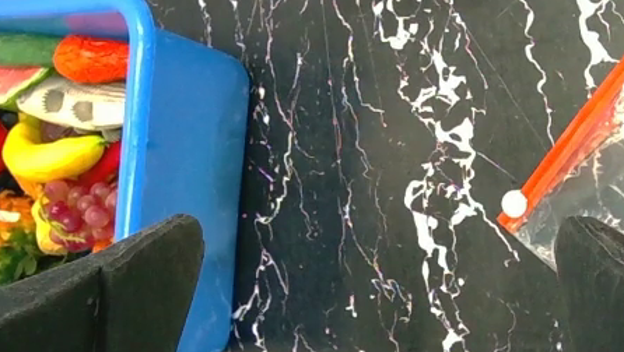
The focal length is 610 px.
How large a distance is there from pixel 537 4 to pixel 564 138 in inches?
3.42

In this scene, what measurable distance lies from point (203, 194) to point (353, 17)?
170 mm

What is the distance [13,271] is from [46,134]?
13.3cm

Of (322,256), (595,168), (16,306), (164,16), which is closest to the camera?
(16,306)

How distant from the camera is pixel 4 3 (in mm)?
493

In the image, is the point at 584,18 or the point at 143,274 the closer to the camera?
the point at 143,274

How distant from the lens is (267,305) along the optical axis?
49.9 centimetres

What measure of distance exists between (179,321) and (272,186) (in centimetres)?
35.3

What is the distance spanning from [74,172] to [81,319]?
0.470 metres

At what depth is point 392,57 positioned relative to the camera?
420mm

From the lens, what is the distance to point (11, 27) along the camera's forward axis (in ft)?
1.781

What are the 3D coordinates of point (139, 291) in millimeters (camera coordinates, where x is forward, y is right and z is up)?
(119, -31, -21)

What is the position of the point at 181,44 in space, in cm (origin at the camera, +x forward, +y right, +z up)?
(43.4, -8.8, 9.1)

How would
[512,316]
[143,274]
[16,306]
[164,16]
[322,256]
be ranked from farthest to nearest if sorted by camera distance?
1. [164,16]
2. [322,256]
3. [512,316]
4. [143,274]
5. [16,306]

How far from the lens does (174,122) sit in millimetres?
429

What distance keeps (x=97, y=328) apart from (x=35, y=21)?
1.479 ft

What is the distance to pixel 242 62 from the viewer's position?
1.685 ft

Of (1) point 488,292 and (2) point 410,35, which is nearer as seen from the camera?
(1) point 488,292

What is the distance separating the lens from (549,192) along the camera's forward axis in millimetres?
343

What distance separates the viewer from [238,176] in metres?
0.499

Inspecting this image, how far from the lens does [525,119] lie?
0.358 metres

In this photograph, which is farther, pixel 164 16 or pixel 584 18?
pixel 164 16

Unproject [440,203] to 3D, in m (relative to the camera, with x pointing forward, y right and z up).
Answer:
(0.398, 0.086, -0.018)
